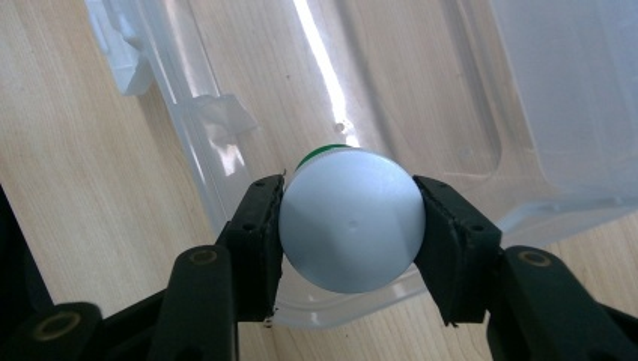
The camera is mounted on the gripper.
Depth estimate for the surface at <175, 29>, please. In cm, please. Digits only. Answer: 21.2
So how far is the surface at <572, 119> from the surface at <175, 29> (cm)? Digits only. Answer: 28.3
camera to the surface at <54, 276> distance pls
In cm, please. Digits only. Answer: 21.6
